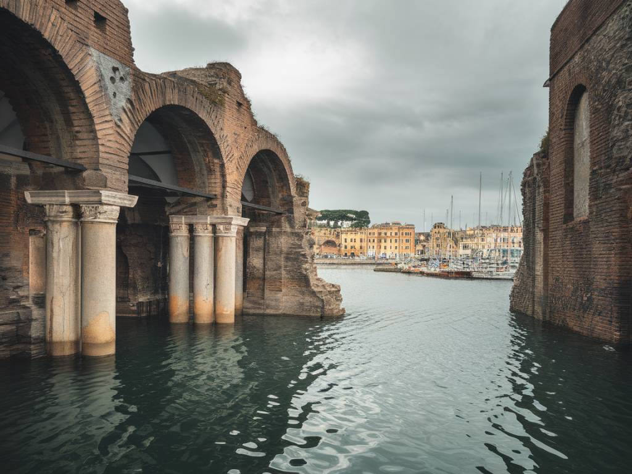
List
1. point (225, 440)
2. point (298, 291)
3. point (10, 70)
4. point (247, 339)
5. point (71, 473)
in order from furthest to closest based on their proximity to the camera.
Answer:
point (298, 291) > point (247, 339) > point (10, 70) > point (225, 440) > point (71, 473)

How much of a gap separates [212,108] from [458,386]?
8.89 metres

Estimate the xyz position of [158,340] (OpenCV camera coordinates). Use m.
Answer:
(-3.77, 2.48, 11.13)

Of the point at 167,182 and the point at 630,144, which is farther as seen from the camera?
the point at 167,182

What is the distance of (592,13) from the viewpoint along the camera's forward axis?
38.5 feet

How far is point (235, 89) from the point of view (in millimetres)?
13328

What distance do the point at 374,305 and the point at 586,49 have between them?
13521mm

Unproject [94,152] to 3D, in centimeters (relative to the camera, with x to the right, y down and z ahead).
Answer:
(-391, -150, 822)

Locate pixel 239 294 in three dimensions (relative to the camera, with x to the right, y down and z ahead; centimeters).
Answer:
(-260, 193, 1578)

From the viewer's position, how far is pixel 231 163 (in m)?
13.1

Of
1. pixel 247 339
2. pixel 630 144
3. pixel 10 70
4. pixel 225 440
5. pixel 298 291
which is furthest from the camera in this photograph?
pixel 298 291

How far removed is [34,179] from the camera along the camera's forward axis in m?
8.71

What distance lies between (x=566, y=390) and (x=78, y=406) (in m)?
7.44

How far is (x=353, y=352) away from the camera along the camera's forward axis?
417 inches

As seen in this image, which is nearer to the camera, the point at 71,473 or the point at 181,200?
the point at 71,473

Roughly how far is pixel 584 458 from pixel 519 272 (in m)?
13.8

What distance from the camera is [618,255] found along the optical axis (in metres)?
10.1

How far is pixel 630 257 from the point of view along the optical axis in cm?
1002

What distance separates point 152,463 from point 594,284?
10.5 metres

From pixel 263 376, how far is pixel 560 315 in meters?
9.62

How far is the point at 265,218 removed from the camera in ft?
55.2

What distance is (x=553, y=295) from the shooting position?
14086 millimetres

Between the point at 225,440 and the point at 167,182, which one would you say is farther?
the point at 167,182
